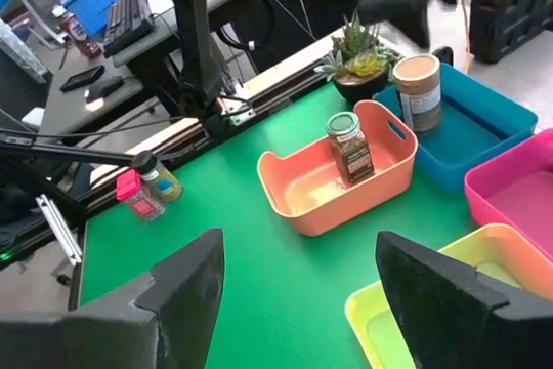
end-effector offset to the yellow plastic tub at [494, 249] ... Right by 22.6 cm, down by 13.1 cm and forward by 21.0 cm
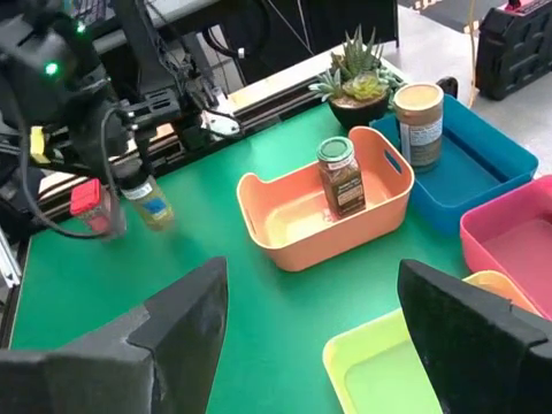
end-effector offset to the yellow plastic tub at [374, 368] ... Right by 8.4 cm, down by 23.1 cm and forward by 20.3 cm
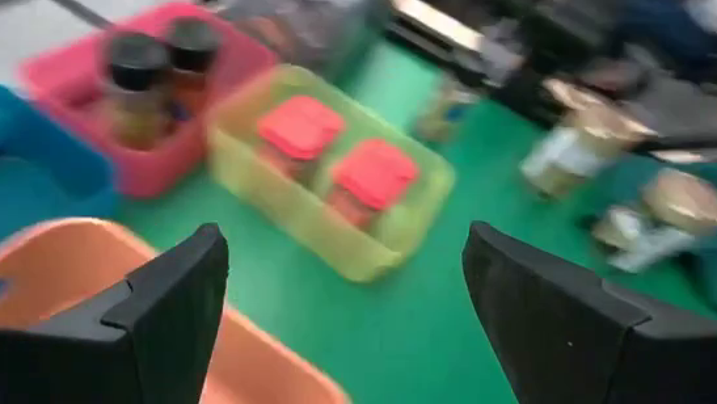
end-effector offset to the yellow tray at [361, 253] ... Right by 3.1 cm, down by 11.1 cm and forward by 18.2 cm
